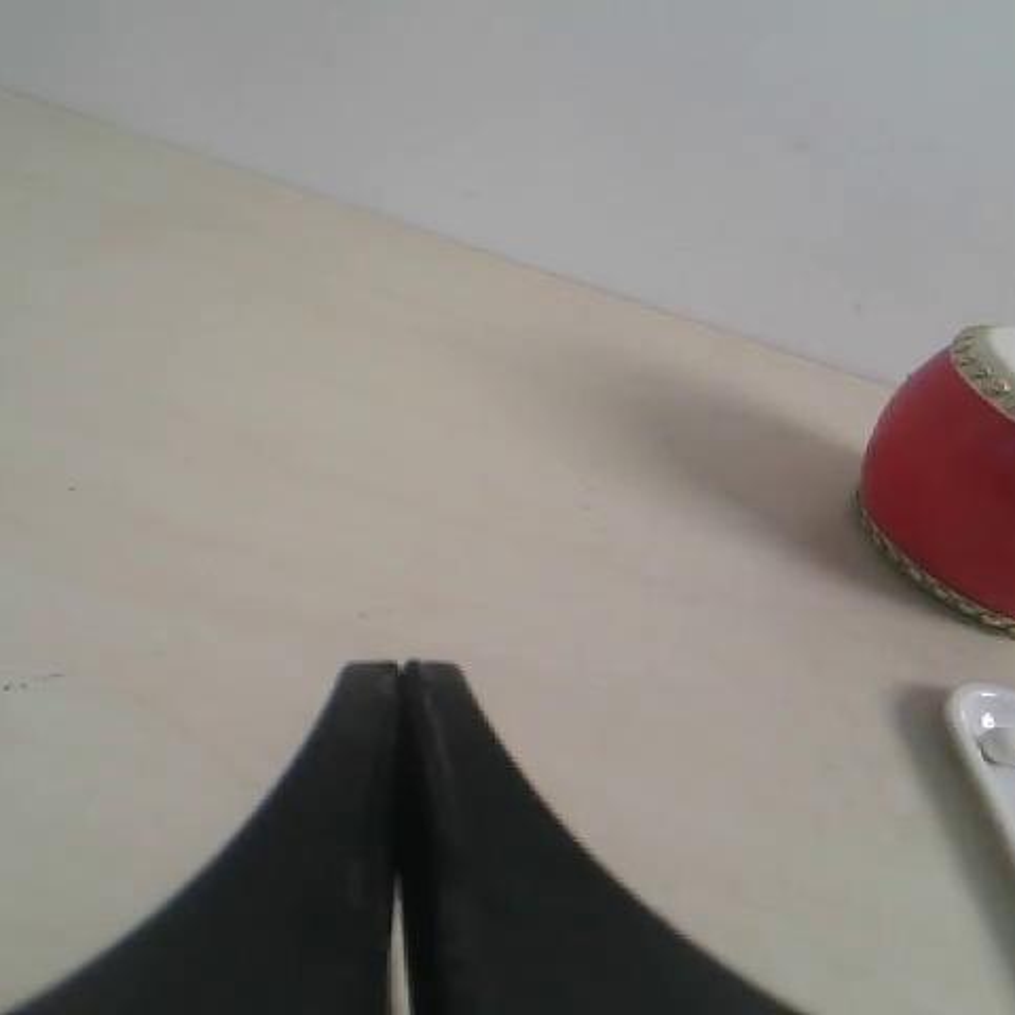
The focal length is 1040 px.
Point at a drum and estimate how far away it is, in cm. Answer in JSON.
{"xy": [969, 476], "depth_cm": 46.1}
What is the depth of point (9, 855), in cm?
27.4
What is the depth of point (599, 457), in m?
0.511
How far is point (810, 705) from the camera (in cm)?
41.1
